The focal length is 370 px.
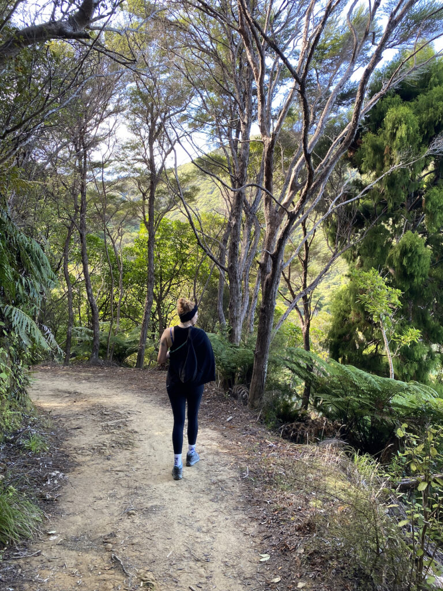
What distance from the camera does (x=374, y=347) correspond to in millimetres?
11719

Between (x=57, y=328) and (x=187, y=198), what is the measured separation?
9017mm

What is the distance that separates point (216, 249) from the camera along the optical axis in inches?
652

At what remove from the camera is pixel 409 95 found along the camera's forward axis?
39.1ft

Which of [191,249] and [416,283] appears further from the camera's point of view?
[191,249]

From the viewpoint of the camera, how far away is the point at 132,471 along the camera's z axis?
368 centimetres

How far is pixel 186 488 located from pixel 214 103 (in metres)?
8.30

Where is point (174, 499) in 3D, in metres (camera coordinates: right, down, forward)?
(-0.41, 1.78, 3.22)

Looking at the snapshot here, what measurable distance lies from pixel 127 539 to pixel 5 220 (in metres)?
3.20

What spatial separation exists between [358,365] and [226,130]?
26.0ft

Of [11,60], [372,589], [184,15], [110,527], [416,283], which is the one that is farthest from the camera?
[416,283]

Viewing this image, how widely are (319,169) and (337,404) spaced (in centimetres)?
339

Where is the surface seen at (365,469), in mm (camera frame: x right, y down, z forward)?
(1477, 1785, 3787)

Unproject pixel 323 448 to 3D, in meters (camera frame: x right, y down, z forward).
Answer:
(1.24, 1.86, 4.47)

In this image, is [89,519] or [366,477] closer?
[89,519]

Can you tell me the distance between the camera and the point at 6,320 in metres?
3.82

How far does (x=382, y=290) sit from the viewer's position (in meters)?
7.64

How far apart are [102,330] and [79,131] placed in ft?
31.2

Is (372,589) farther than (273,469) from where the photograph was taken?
No

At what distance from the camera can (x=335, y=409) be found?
5.66m

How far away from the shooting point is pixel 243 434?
16.0 feet

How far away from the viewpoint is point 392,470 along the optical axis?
12.0 ft

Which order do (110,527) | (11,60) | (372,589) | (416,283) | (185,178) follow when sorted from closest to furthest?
(372,589) < (110,527) < (11,60) < (416,283) < (185,178)
